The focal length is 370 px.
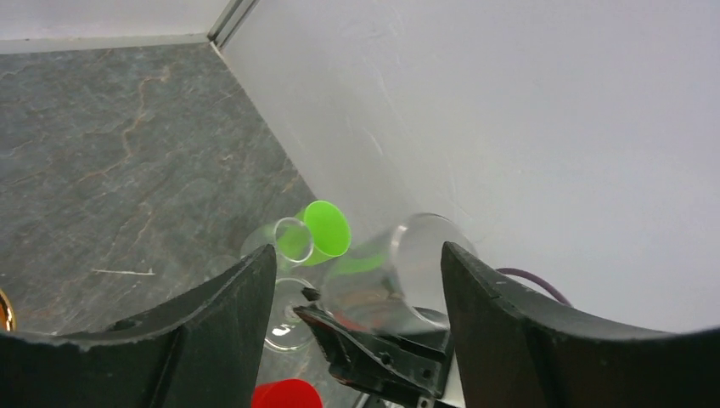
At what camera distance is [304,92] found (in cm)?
72.5

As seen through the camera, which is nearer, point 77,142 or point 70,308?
point 70,308

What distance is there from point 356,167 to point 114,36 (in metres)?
0.456

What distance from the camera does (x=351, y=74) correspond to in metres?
0.665

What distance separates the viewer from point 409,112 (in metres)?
0.643

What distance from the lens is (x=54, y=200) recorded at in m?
0.437

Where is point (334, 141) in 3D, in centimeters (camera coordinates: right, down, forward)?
(-6.4, -12.8, 74.0)

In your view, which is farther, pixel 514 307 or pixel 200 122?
pixel 200 122

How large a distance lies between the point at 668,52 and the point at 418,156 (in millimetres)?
371

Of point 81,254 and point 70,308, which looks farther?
point 81,254

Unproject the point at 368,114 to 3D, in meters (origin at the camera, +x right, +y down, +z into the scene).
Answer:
(0.005, -0.168, 0.681)

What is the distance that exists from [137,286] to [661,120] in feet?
2.361

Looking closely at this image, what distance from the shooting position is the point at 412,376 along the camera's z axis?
0.278 metres

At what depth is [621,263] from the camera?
0.582m

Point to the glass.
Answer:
(407, 273)

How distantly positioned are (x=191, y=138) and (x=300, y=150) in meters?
0.232

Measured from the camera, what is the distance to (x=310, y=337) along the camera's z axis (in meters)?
0.620

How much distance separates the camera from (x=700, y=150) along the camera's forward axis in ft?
1.567
